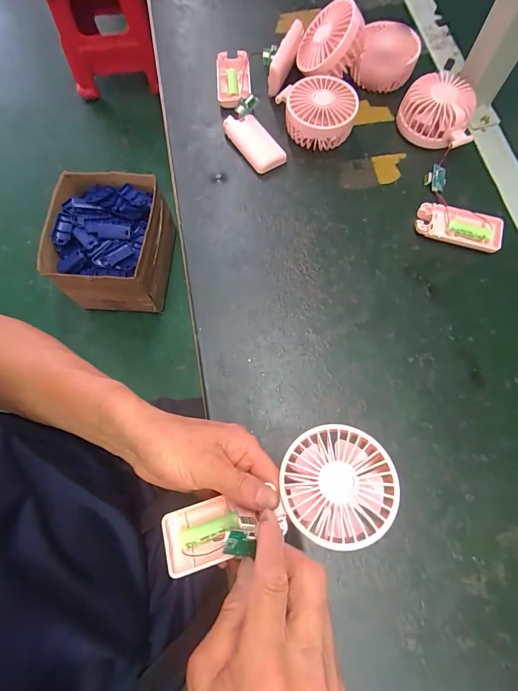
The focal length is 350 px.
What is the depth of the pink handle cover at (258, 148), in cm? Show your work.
Edges: (230, 115), (274, 168)
True size ≈ 8.9 cm
Size in the image = √((274 − 230)² + (168 − 115)²) = 69 px
Depth = focal length × true size / size in the image = 350 × 8.9 / 69 = 45.1 cm
